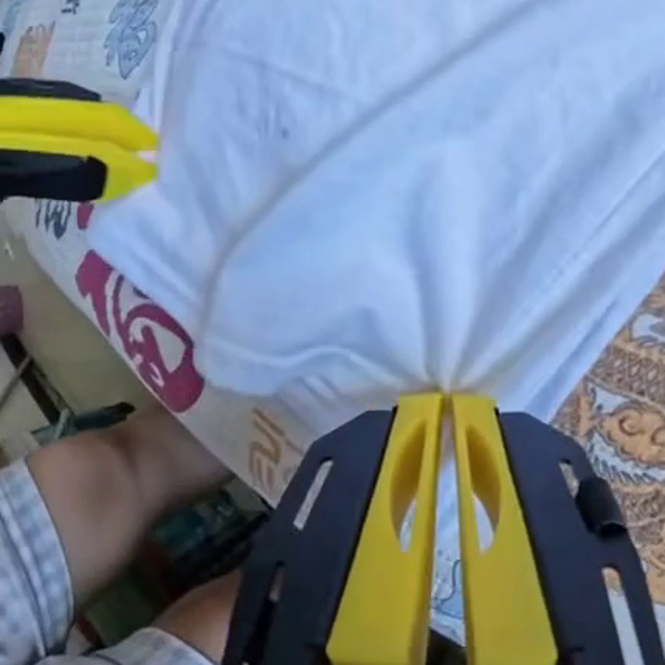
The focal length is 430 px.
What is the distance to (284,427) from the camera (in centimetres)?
22.7

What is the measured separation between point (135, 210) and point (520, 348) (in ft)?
0.793

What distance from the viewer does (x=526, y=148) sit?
0.144 metres

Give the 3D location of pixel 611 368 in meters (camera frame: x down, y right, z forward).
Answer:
(0.010, 0.099, 0.134)

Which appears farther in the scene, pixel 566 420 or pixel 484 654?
pixel 566 420

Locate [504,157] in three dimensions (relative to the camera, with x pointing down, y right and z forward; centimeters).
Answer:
(-6.8, 6.0, 15.0)

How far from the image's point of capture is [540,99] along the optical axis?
138 millimetres

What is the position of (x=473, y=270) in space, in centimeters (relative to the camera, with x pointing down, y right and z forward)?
(-2.5, 5.2, 15.9)

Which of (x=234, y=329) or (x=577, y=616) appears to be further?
(x=234, y=329)

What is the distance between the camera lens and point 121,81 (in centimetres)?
28.9

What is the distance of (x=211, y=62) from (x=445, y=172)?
0.160 metres

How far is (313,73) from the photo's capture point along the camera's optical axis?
0.638ft

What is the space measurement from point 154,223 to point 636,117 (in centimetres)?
25.2

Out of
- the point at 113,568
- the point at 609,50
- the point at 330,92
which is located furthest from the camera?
the point at 113,568

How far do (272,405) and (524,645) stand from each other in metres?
0.191

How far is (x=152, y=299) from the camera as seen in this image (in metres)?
0.282

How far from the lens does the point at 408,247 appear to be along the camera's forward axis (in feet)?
0.569

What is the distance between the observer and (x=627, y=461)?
133 millimetres

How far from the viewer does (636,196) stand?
12.0 centimetres

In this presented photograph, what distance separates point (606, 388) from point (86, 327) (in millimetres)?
1613

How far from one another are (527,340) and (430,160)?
0.080 metres

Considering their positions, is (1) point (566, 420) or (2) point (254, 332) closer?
(1) point (566, 420)

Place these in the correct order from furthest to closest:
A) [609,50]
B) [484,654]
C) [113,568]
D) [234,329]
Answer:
[113,568] → [234,329] → [609,50] → [484,654]
